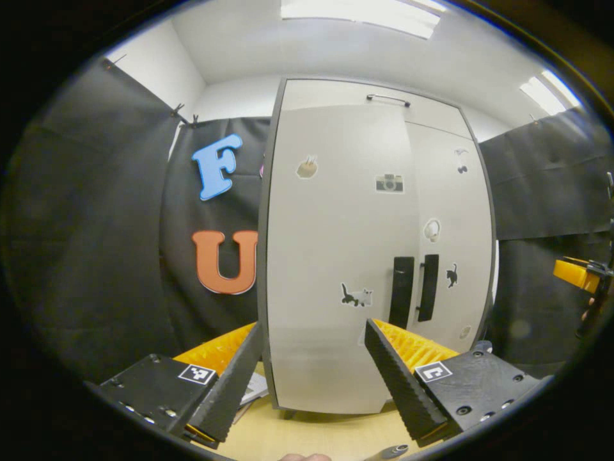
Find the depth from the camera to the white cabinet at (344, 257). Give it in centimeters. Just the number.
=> 34.7
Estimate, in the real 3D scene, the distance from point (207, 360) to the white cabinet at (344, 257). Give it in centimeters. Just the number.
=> 29.5
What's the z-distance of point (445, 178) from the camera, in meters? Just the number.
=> 0.374
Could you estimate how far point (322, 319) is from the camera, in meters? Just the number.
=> 0.338
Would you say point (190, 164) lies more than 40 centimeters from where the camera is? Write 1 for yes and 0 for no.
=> 1
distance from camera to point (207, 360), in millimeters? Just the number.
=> 78
